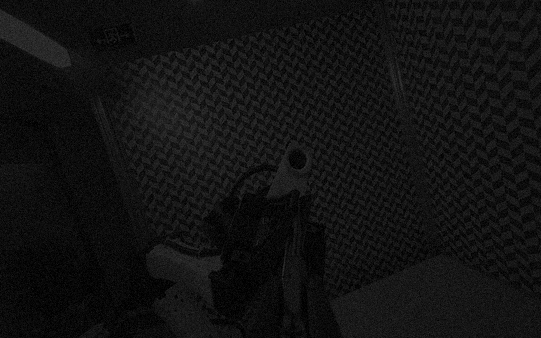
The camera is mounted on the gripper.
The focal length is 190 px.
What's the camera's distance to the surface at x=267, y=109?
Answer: 66.3 centimeters
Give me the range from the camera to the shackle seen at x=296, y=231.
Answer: 12.4 centimeters
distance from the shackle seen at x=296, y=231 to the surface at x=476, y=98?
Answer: 66.8 centimeters
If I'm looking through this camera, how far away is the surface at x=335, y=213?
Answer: 71.7 centimeters
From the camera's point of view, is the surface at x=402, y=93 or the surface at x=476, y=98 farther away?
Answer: The surface at x=402, y=93
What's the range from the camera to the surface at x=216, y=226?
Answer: 26.7 centimeters
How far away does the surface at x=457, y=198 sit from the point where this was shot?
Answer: 63.6 centimeters
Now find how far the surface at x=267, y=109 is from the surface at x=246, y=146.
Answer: 14.4 centimeters
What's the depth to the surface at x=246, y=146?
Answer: 65.8 centimeters
